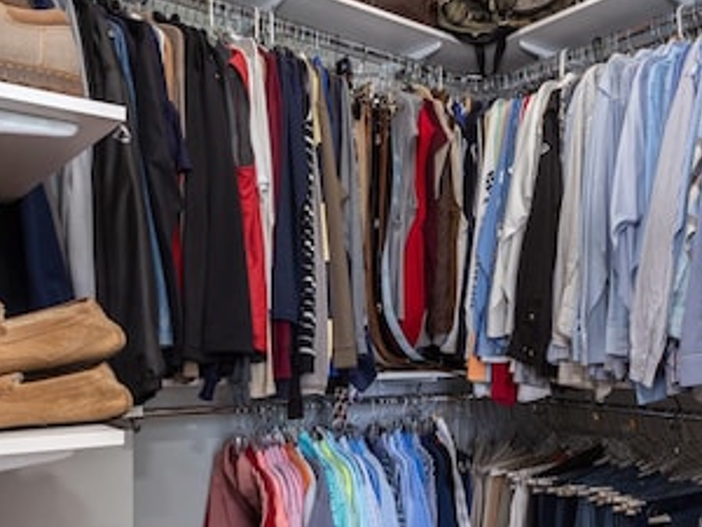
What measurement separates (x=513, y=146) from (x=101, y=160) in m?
1.08

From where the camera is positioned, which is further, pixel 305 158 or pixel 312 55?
pixel 312 55

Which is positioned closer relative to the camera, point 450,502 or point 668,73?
point 668,73

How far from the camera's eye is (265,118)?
1.91 m

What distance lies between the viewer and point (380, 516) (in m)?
1.90

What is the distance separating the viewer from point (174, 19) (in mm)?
1927

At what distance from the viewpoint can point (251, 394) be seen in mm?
1756

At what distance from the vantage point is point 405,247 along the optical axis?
2.13 m

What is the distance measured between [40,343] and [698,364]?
121 centimetres

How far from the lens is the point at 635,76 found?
1753 millimetres

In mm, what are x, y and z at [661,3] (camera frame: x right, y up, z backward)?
(913, 761, -2053)

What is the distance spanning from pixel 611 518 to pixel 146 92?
5.06 feet

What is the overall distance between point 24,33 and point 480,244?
4.49 ft

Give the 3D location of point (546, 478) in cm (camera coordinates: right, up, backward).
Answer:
(58, -64, -201)

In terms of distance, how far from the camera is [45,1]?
1.52 metres

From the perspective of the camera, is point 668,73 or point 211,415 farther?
point 211,415

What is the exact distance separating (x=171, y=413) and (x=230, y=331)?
0.50 meters

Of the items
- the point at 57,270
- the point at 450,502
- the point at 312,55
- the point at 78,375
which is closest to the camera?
the point at 78,375

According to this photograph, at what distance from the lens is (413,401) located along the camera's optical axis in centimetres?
256

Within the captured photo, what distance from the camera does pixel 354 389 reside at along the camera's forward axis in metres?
2.11

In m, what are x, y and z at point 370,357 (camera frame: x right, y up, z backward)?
(0.06, -0.26, -1.97)

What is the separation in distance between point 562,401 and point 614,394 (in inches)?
8.2

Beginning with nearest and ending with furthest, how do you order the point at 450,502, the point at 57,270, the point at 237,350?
1. the point at 57,270
2. the point at 237,350
3. the point at 450,502
